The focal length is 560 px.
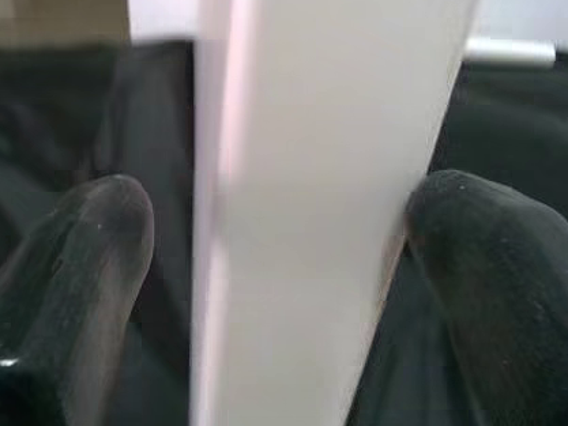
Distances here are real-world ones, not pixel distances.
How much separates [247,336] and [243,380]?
0.017 m

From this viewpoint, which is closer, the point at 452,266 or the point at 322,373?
the point at 452,266

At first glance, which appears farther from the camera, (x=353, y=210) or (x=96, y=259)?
(x=353, y=210)

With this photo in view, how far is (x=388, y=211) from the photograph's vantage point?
0.105 meters

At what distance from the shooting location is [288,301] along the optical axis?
0.385 feet

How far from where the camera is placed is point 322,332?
0.126m

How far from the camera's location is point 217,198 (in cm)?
10.3

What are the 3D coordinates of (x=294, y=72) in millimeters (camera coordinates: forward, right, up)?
(89, 2, 23)

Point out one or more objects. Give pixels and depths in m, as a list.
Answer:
- white board [337,116]: 0.094 m

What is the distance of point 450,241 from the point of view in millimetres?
87

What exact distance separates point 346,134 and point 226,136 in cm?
2.1

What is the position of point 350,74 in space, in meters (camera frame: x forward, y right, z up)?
(0.090, 0.011, 0.023)

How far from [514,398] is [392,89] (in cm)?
4.9

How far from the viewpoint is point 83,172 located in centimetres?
42.8

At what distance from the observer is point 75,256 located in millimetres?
68

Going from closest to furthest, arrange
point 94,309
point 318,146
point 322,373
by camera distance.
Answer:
point 94,309 → point 318,146 → point 322,373

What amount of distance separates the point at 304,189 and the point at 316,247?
14 millimetres

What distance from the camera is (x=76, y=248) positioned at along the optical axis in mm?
70
